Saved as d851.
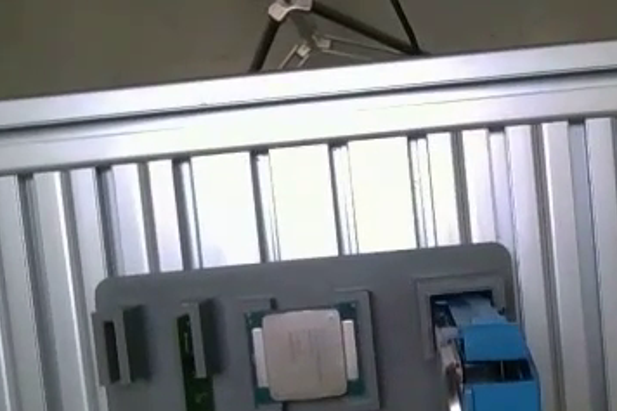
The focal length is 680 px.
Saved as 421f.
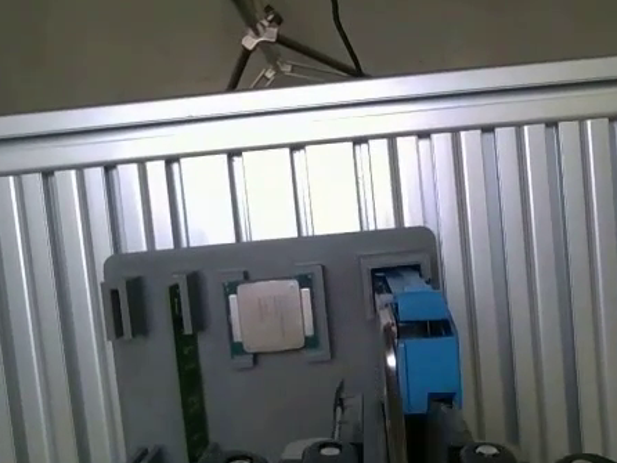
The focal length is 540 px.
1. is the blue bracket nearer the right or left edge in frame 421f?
right
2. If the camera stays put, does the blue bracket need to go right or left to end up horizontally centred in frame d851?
left
